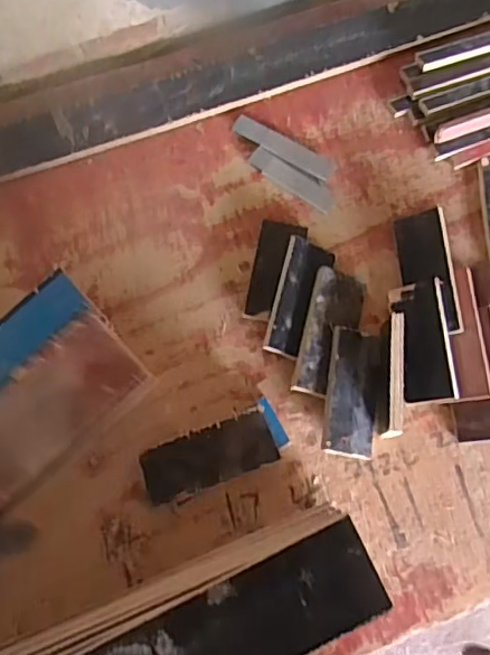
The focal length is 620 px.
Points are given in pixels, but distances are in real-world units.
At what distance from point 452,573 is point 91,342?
50.4 cm

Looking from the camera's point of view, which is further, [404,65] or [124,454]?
[404,65]

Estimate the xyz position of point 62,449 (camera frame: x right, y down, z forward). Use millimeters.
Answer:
(-144, 96, 495)

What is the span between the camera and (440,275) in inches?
29.65

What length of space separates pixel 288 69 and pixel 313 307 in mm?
345

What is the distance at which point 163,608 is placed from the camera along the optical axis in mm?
535

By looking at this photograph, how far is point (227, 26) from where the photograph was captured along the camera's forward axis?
2.907 ft

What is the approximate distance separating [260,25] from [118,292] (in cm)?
44.3

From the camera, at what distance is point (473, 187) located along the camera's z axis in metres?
0.829

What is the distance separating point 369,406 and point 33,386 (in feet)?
1.336

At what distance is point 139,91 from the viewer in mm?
837

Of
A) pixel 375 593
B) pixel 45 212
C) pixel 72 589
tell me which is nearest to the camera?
pixel 375 593

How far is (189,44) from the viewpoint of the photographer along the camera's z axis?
0.873 metres

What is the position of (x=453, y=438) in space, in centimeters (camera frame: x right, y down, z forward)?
(24.8, 13.1, 75.5)

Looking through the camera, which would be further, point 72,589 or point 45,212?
point 45,212

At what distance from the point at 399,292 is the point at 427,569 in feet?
1.051

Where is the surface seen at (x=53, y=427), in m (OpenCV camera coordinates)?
(-0.150, 0.077, 0.488)

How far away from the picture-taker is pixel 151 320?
30.45 inches

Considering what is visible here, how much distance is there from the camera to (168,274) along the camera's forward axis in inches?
31.17

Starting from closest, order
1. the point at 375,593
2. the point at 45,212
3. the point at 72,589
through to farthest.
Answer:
the point at 375,593 → the point at 72,589 → the point at 45,212

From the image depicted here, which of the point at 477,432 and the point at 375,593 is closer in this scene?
the point at 375,593

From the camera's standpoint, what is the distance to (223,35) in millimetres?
876

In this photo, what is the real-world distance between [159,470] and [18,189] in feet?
1.335
